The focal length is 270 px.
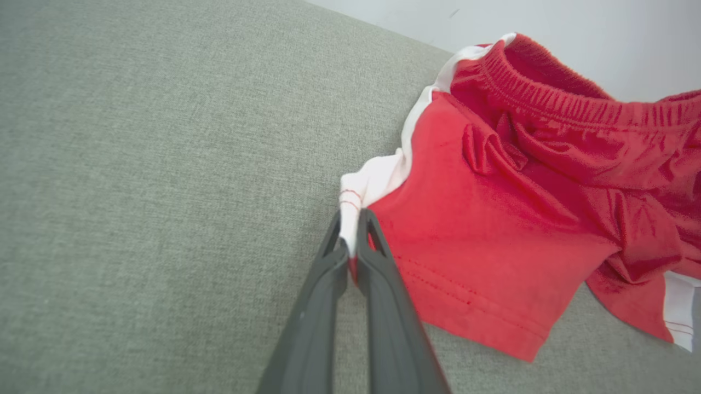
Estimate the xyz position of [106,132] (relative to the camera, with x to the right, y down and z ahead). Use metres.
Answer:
(-0.115, -0.028, 0.125)

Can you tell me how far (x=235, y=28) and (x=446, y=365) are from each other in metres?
0.250

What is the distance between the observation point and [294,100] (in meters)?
0.170

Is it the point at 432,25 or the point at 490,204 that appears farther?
the point at 432,25

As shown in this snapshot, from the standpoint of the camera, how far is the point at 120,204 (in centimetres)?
11.1

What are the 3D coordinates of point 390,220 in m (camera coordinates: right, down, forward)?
(0.020, 0.014, 0.126)

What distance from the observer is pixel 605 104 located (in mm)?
139

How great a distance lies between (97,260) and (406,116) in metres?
0.186

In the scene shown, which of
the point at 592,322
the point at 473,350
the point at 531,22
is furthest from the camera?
the point at 531,22

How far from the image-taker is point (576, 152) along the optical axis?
154mm

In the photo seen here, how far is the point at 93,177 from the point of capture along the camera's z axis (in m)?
0.113

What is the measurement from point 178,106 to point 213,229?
0.076 meters

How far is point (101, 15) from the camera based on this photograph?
6.85 inches

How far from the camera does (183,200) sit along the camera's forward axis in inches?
4.67

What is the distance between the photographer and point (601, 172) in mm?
151

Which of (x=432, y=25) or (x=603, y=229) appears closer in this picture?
(x=603, y=229)

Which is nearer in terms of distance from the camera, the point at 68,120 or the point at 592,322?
the point at 68,120

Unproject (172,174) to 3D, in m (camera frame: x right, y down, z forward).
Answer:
(-0.081, -0.008, 0.123)

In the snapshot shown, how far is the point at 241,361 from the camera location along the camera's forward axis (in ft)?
0.321

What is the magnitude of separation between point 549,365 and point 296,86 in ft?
0.702

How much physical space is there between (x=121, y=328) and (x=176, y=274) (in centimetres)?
2.4

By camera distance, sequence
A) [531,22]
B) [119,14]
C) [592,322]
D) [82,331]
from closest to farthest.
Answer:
[82,331] < [592,322] < [119,14] < [531,22]

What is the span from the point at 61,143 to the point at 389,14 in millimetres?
478
